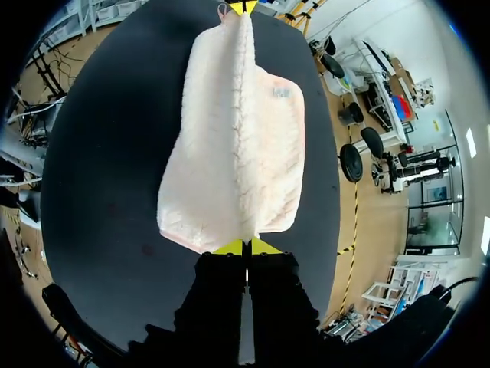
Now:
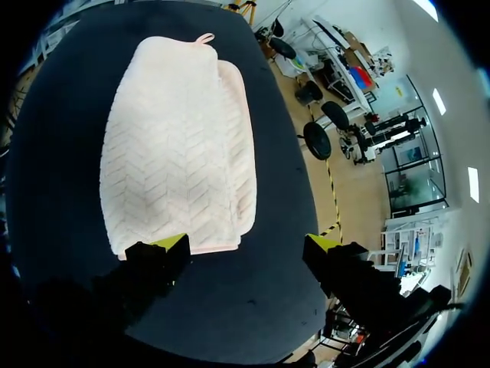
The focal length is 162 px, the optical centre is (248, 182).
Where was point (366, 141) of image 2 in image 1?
[396, 171]
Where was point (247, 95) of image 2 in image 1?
[304, 116]
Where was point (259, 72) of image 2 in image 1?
[315, 95]
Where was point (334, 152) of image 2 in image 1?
[364, 176]
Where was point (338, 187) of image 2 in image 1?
[361, 212]
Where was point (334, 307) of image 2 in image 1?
[327, 327]
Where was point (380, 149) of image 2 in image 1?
[409, 182]
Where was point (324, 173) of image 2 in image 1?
[351, 195]
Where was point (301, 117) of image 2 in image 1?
[340, 137]
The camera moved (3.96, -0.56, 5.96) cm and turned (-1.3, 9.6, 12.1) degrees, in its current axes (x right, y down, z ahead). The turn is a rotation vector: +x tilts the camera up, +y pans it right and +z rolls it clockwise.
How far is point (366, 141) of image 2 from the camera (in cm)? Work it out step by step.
In image 1: (396, 171)
Lens distortion: too large to triangulate
Depth ~ 189.4 cm
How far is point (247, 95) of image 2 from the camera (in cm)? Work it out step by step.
In image 1: (304, 116)
Lens distortion: too large to triangulate
Depth ~ 29.6 cm
